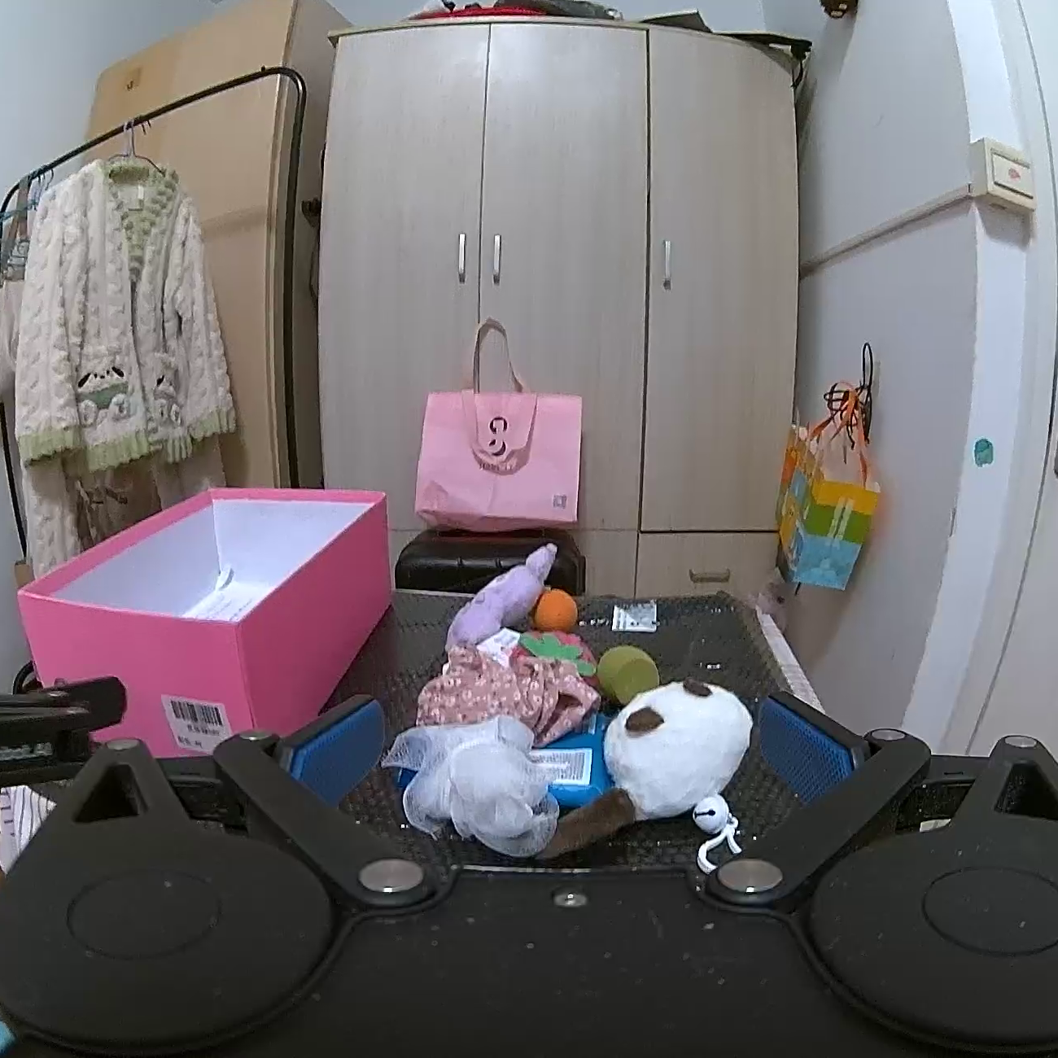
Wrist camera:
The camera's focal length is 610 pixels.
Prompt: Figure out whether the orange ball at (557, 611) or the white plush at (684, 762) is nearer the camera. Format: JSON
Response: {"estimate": "white plush"}

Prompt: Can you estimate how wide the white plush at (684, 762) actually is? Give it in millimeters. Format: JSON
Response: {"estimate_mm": 81}

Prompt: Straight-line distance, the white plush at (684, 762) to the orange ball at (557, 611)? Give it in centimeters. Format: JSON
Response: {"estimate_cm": 23.4}

